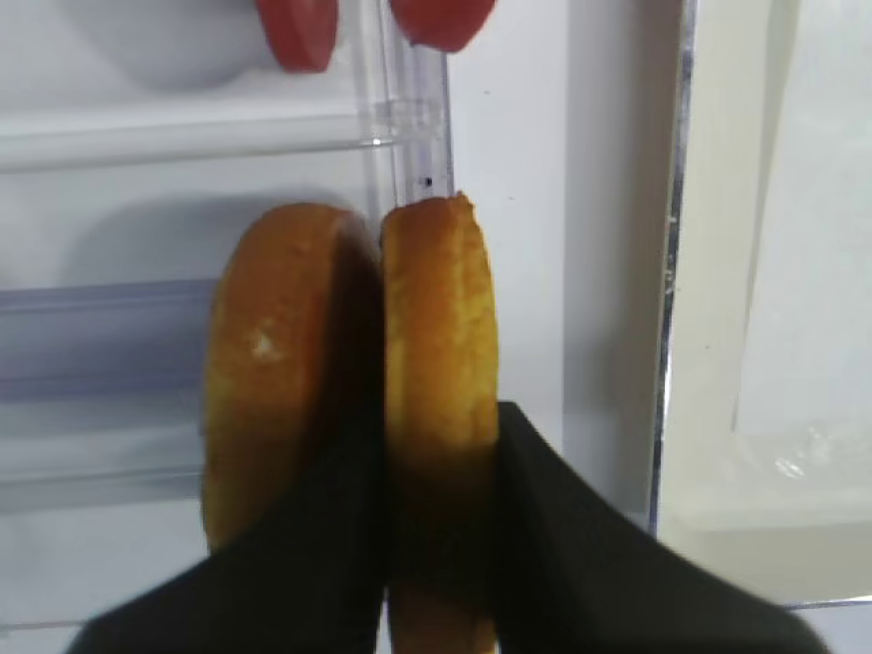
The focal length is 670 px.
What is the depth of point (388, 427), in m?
0.10
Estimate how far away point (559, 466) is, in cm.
9.2
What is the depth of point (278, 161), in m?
0.18
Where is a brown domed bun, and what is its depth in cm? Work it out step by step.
Location: (443, 357)
Endpoints: (386, 425), (498, 423)
Apparent size = sqrt((498 - 386)^2 + (425 - 423)^2) = 112 px
Actual size: about 1.7 cm
Depth = focal length * actual size / apparent size = 670 * 1.7 / 112 = 10.2 cm
